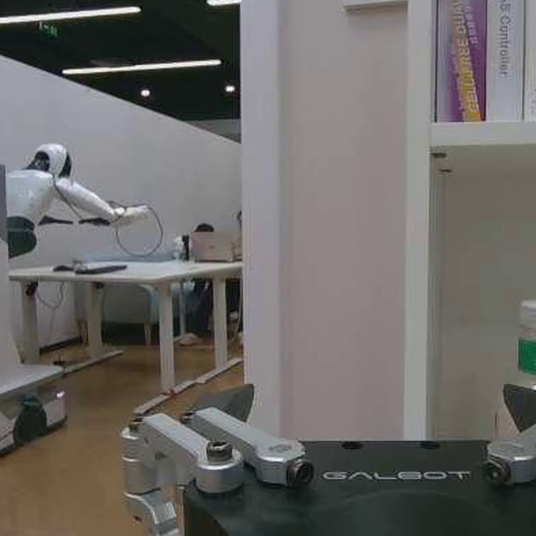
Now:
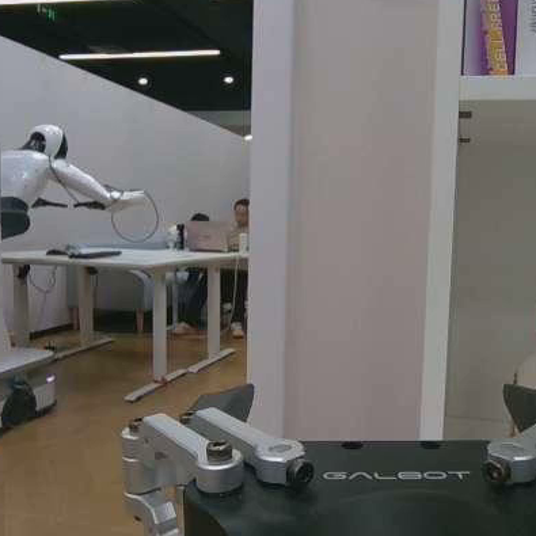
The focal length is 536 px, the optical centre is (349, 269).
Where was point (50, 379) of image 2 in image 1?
[60, 394]
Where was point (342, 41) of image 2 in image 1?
[327, 74]
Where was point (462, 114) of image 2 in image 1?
[435, 155]
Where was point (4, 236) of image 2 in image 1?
[12, 255]
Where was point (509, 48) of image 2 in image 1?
[480, 90]
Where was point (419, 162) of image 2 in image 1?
[405, 189]
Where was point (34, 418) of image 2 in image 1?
[45, 434]
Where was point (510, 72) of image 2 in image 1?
[481, 115]
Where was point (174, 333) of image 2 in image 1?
[181, 343]
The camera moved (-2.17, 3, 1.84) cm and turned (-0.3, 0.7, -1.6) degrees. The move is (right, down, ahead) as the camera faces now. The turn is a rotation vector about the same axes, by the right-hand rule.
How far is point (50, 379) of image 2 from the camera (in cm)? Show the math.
In image 1: (60, 394)
Lens distortion: small
With the camera's turn undone = (60, 394) rotated by (0.3, -0.7, 1.6) degrees = (48, 384)
Disparity in y = 384 − 379 = 5 px, too small to triangulate
Depth ≈ 255.3 cm
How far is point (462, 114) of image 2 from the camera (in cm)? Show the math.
In image 1: (435, 155)
Lens distortion: small
With the camera's turn undone = (435, 155) rotated by (0.3, -0.7, 1.6) degrees = (432, 155)
Disparity in y = 155 − 114 = 41 px
Pixels from centre = 155 − 269 = -114 px
Depth = (focal length × move down − pixels from centre × move ahead) / disparity = (536 × 3 − (-114) × 1.84) / 41 = (1608 − (-209.76)) / 41 = 1817.76 / 41 = 44.3 cm
